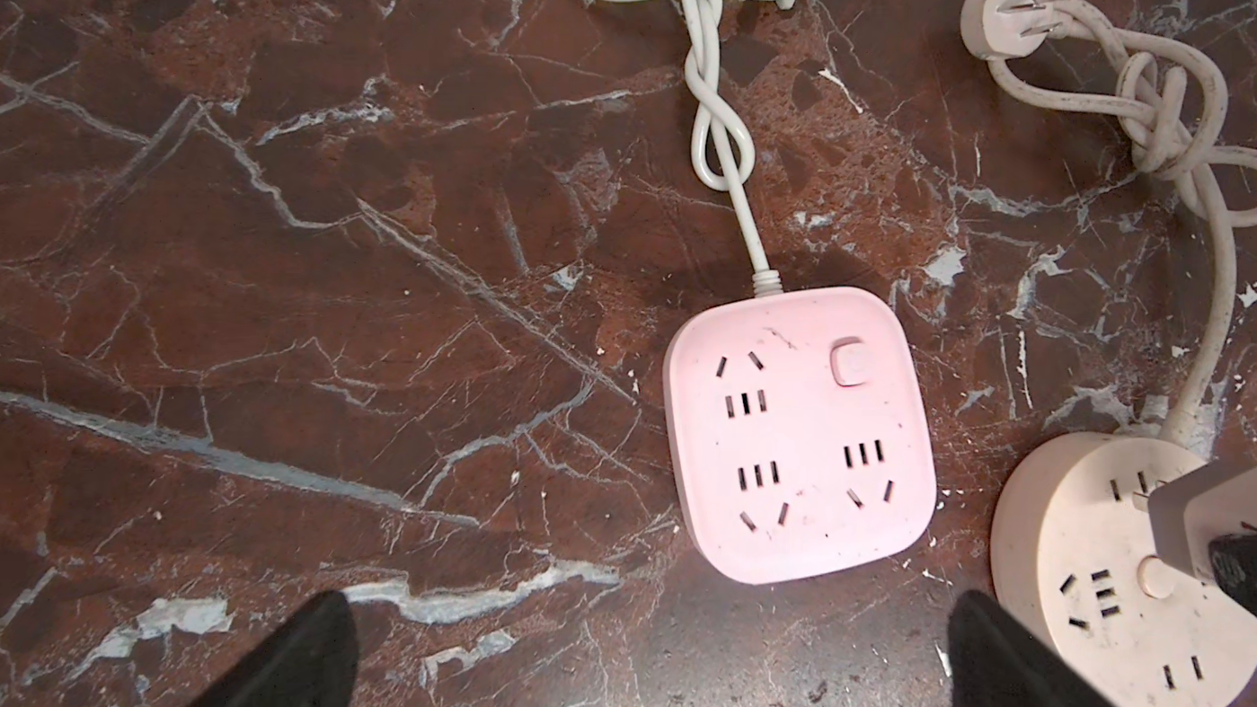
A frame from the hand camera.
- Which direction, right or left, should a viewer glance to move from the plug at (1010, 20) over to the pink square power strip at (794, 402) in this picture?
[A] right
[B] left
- [B]
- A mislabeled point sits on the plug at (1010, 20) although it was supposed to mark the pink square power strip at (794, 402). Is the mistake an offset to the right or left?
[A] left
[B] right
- [B]
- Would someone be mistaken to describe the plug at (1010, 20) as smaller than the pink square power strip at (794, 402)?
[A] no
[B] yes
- [A]
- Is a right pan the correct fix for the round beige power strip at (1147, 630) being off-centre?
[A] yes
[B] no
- [A]
